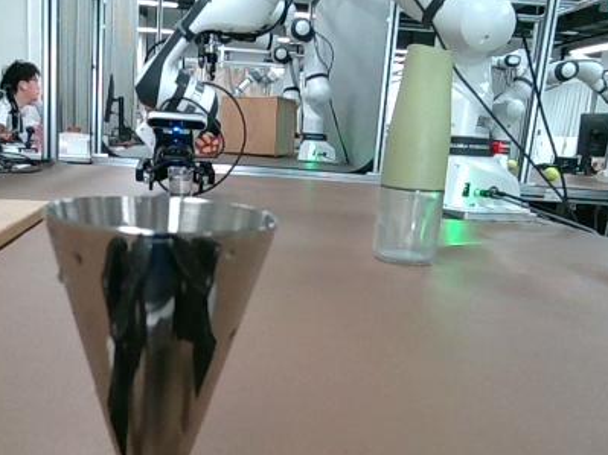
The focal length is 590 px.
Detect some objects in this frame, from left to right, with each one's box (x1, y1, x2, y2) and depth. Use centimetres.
- clear glass: [168, 166, 194, 196], 113.6 cm
- clear glass: [373, 186, 443, 265], 65.2 cm

